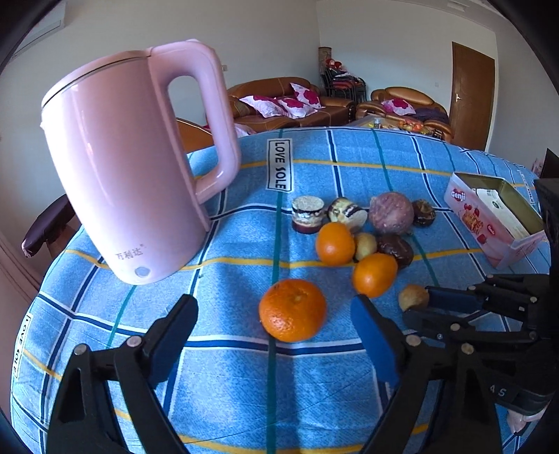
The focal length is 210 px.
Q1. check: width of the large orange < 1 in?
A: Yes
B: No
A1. B

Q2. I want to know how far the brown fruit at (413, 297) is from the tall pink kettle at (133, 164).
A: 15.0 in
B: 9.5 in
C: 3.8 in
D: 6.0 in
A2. B

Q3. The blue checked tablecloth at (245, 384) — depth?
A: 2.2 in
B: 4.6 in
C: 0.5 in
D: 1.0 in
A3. B

